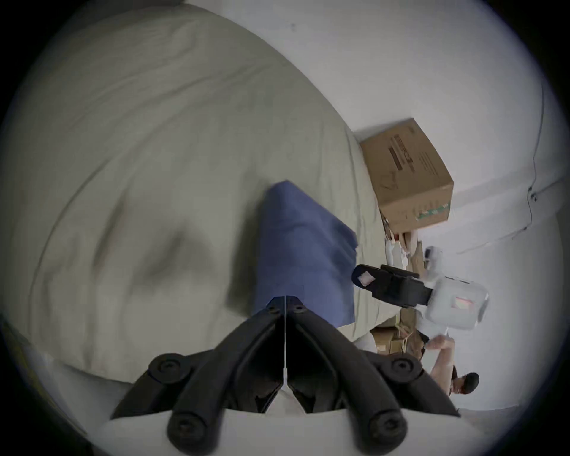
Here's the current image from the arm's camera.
Is the cardboard box seen at (407, 175) nearer to the camera than the spot at (306, 90), or the other way round? Should be the spot at (306, 90).
Please give distance of the spot at (154, 136) from the cardboard box seen at (407, 175). (Unit: centimeters) roughly 111.9 cm
How far from the spot at (224, 324) is the spot at (352, 180)? (Unit: centimeters) About 58.3 cm, straight-line.
the depth at the spot at (352, 180)? (Unit: centimeters) I'd estimate 56.2 cm.
Which of these is closer to the viewer: the spot at (224, 324) or the spot at (412, 108)? The spot at (224, 324) is nearer the lens.
